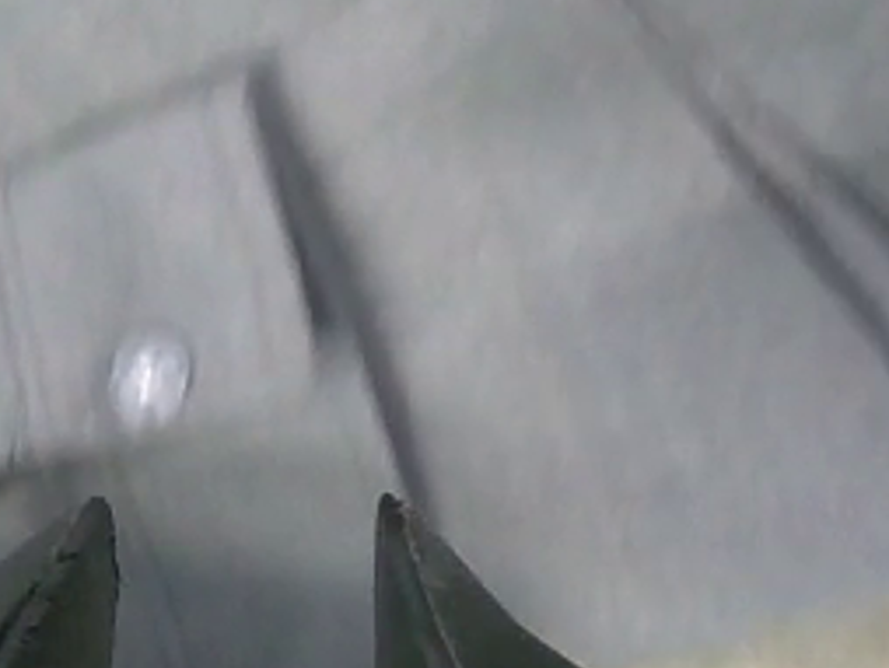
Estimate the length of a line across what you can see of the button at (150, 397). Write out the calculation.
Actual span: about 1.7 cm
Edges: (150, 337), (150, 431)
Span in the image = 431 - 337 = 94 px
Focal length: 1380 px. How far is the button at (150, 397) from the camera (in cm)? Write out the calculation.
Distance from the camera = focal length * actual span / span in the image = 1380 * 1.7 / 94 = 25.0 cm
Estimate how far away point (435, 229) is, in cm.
20.3
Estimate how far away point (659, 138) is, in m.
0.186
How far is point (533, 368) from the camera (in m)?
0.204
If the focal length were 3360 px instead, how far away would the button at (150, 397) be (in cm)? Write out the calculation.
Distance from the camera = focal length * actual span / span in the image = 3360 * 1.7 / 94 = 60.8 cm
